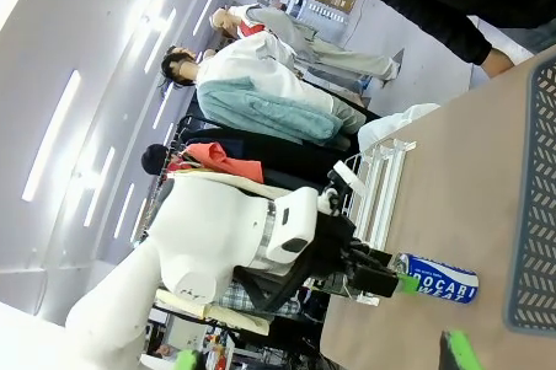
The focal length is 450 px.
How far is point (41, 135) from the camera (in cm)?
295.9
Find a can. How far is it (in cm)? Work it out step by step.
Pixel: (440, 280)
Edge pixels: (430, 295), (439, 262)
Size in pixels = √((439 − 430)² + (295 − 262)²) = 34 px
Actual size ≈ 4.8 cm
Depth = focal length × actual size ÷ size in pixels = 450 × 4.8 ÷ 34 = 63.5 cm
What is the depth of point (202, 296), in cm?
50.6
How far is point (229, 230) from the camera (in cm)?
49.5
